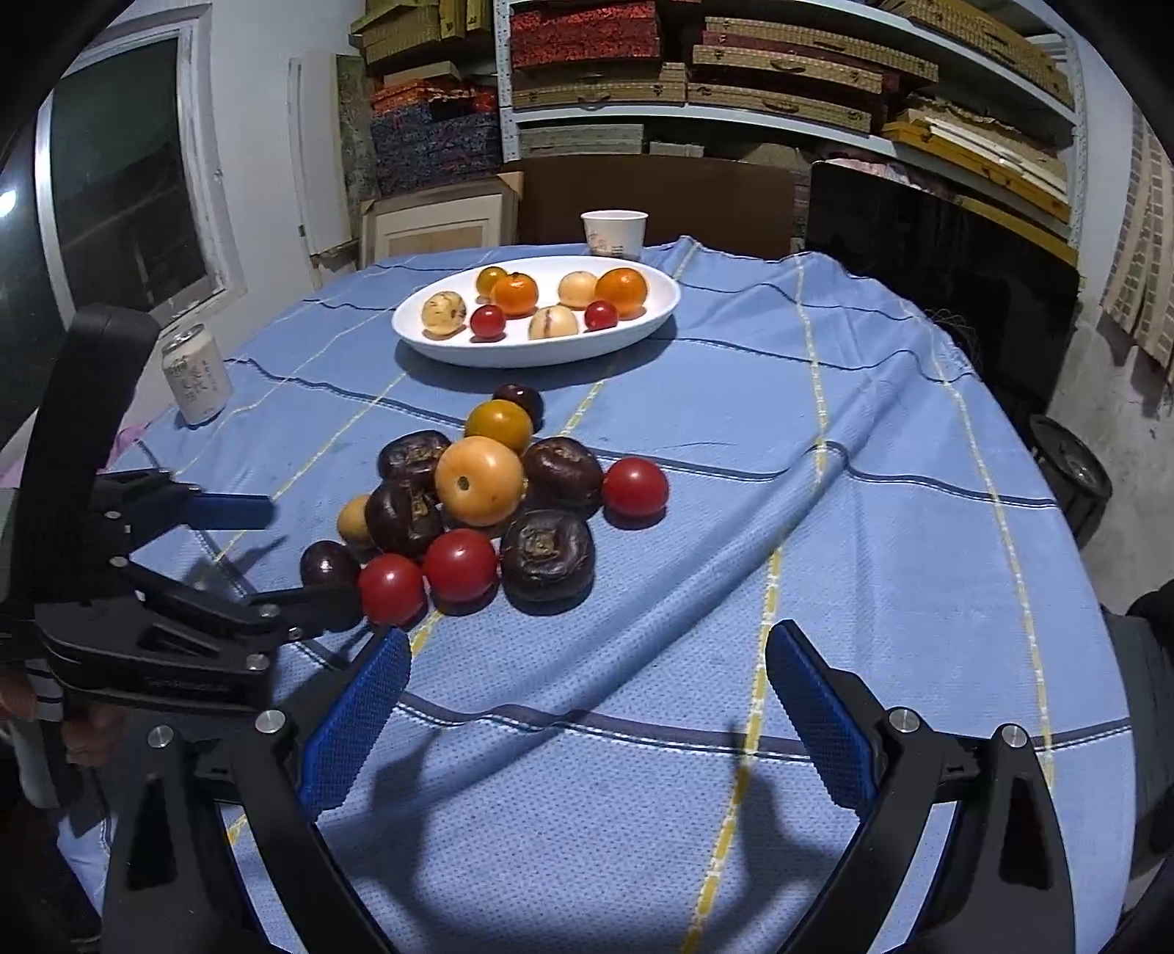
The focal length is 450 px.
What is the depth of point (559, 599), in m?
0.189
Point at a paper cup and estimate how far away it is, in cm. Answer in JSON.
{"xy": [613, 230], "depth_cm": 43.0}
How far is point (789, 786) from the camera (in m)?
0.123
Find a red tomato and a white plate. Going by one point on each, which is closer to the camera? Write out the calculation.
Red tomato: pixel (462, 558), depth ≈ 17.5 cm
White plate: pixel (515, 349), depth ≈ 28.6 cm
Compare the depths: 17.5 < 28.6
Closer to the camera: red tomato
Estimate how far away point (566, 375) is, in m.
0.324
